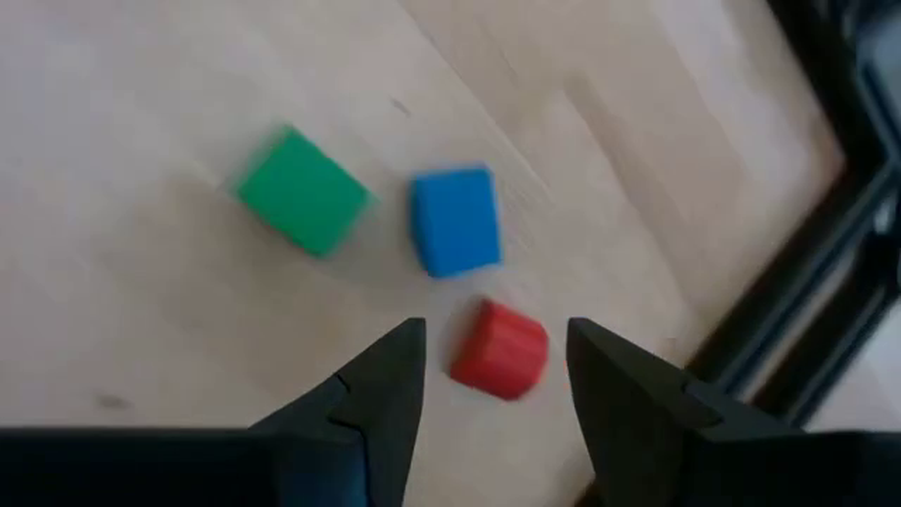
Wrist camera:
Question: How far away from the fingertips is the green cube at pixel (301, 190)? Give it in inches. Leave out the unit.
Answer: 3.4

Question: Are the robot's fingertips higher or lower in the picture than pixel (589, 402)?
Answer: Higher

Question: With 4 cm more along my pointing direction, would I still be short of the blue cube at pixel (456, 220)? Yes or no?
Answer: Yes

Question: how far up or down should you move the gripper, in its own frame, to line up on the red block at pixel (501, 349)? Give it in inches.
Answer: down by 1.7

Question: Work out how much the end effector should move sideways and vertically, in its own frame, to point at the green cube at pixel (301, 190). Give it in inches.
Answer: left by 2.4; up by 0.9

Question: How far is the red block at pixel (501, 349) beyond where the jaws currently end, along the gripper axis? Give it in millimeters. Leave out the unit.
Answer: 64

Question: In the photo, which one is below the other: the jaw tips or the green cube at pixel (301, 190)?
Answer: The jaw tips

